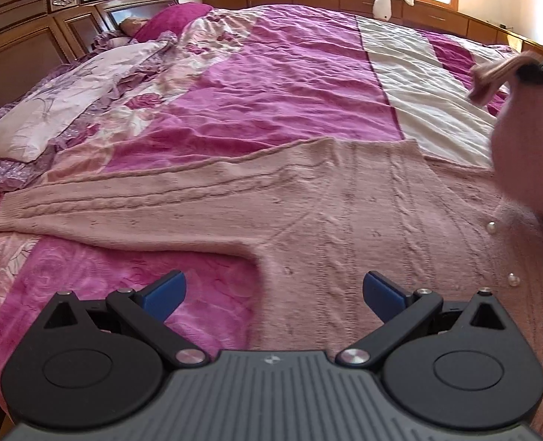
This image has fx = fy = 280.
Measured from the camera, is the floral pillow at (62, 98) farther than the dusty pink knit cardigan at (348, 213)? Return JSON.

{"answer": true}

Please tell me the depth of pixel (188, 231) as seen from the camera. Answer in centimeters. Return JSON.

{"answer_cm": 25.9}

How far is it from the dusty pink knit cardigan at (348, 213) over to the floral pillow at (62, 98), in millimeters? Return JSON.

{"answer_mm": 668}

